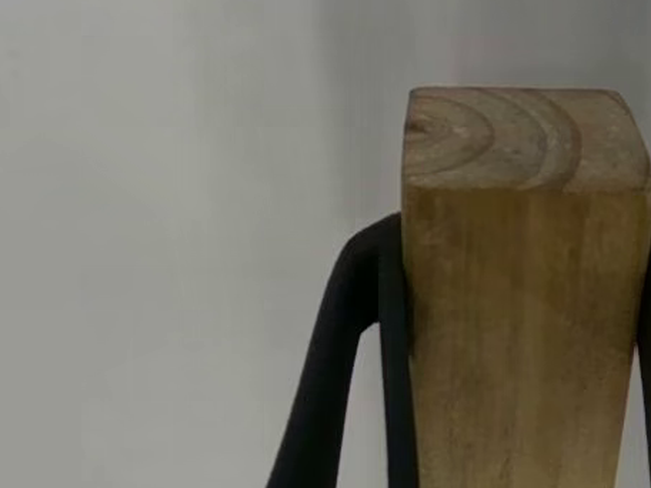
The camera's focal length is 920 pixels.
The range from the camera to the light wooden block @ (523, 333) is 11.0 cm.
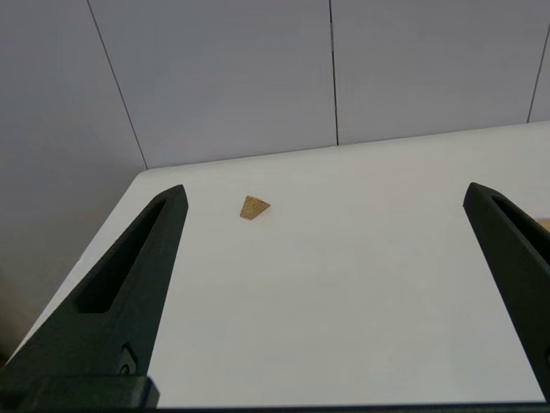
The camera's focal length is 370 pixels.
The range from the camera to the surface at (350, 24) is 63.2 cm.
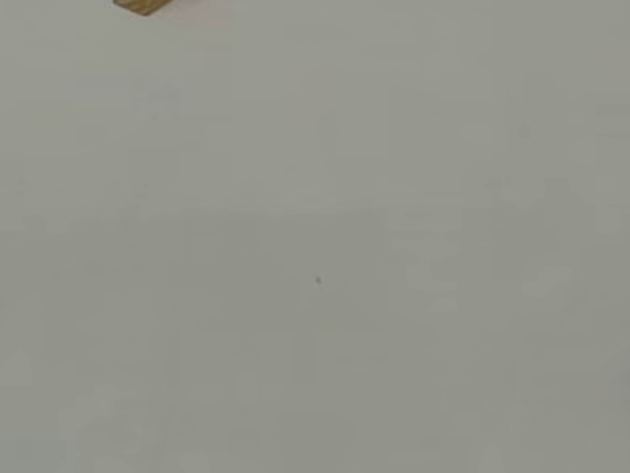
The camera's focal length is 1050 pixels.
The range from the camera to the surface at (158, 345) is 37.0 cm.
